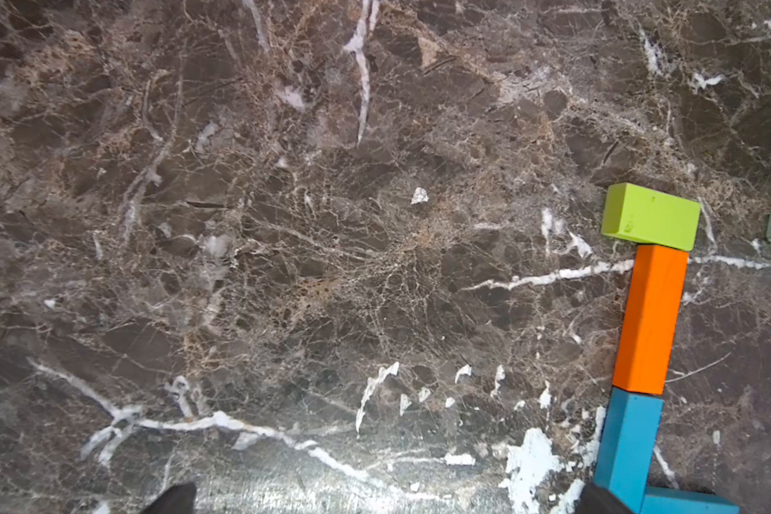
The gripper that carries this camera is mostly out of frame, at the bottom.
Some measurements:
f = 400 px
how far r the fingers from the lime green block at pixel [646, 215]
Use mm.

242

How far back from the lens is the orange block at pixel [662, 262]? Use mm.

256

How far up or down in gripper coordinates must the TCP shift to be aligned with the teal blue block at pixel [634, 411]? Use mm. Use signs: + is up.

-98

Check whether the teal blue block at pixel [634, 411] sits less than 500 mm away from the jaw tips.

yep

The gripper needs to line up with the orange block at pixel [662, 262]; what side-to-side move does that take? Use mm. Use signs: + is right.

177

